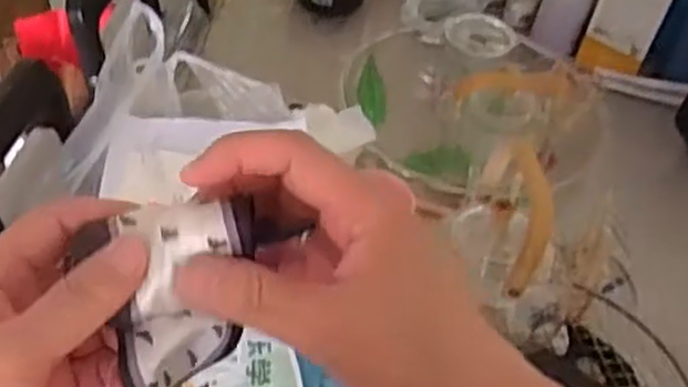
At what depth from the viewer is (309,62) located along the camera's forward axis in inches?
46.83

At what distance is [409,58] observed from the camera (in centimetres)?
116.2

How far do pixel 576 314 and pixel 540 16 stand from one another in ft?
1.885

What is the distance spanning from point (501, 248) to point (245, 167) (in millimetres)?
448

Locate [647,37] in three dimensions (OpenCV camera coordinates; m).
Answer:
(0.406, -0.211, 1.173)

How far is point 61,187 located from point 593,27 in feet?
2.576

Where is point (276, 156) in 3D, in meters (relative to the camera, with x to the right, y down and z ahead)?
(-0.025, -0.013, 0.287)

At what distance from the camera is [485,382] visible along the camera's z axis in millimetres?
280

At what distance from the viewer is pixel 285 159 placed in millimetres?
287

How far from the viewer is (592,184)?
1076 millimetres

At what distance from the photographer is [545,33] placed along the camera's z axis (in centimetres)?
124.3

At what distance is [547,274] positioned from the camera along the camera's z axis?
0.755 m

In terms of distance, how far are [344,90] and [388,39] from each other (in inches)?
6.22

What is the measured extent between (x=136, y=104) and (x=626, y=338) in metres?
0.530

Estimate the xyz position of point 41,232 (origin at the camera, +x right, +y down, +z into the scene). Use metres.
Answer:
(-0.110, 0.014, 0.283)

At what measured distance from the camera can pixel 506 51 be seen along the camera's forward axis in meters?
1.054

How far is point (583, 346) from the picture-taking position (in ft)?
2.510
